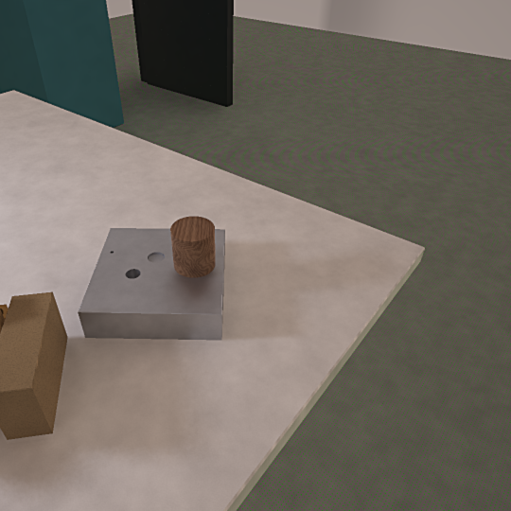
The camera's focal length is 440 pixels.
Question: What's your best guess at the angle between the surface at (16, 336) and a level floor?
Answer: 0 degrees

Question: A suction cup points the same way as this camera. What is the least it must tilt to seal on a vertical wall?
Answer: 38 degrees

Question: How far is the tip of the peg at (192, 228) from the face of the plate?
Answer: 5.5 cm

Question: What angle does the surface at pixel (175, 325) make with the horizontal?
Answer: 90 degrees

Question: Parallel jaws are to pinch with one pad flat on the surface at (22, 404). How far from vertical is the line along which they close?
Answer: 90 degrees

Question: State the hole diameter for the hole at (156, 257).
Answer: 2.2 cm

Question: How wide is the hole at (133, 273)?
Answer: 1.9 cm

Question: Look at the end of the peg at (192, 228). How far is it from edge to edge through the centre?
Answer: 5.2 cm

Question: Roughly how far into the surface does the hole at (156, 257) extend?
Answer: 0.4 cm

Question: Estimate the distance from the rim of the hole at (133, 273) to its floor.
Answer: 1.4 cm

